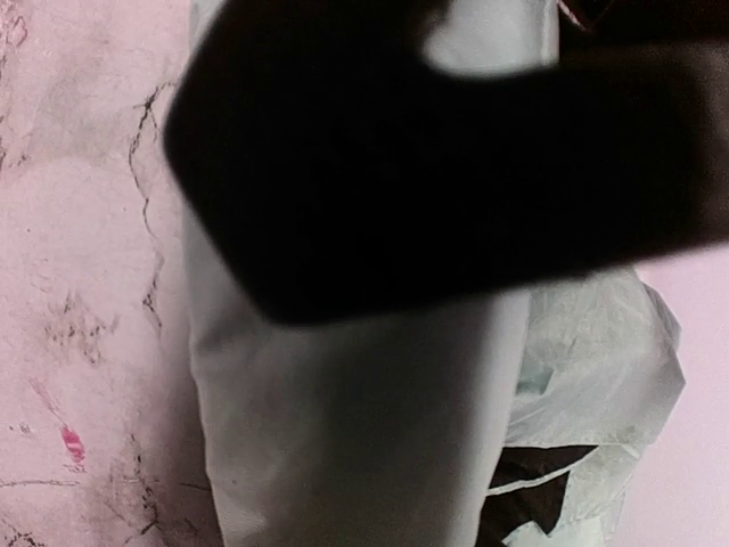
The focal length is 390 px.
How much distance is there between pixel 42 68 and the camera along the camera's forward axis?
0.057 meters

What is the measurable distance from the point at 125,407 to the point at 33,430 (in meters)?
0.023

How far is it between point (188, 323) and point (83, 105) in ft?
0.177

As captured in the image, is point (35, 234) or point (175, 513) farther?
point (175, 513)

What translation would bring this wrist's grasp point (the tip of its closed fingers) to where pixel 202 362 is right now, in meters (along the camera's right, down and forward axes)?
(-0.034, -0.032, -0.014)

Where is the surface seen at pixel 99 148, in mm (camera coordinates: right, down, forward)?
(-53, -26, 68)

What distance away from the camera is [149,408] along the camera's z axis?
0.078 metres

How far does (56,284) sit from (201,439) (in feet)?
0.164

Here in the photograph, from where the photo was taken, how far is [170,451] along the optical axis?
0.081m

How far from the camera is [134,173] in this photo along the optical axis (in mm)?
73

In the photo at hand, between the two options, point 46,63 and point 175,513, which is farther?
point 175,513

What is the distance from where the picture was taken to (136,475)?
7.5cm

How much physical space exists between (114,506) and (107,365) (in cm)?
3.7

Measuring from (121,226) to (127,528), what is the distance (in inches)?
2.93

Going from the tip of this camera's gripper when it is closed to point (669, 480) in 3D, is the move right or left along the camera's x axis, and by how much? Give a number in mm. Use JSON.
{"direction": "right", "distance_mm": 417}

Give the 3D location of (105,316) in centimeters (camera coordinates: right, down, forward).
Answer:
(-5.3, 1.0, 7.1)

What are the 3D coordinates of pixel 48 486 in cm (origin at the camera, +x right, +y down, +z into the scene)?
(-7.0, 4.9, 6.1)

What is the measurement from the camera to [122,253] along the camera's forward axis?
7.3 centimetres

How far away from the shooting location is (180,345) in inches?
3.23

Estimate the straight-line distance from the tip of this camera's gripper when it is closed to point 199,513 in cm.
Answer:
4.5

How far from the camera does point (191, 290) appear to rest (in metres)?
0.082

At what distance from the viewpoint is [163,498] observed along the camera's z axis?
7.9cm

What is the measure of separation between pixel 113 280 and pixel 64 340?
1.7 cm
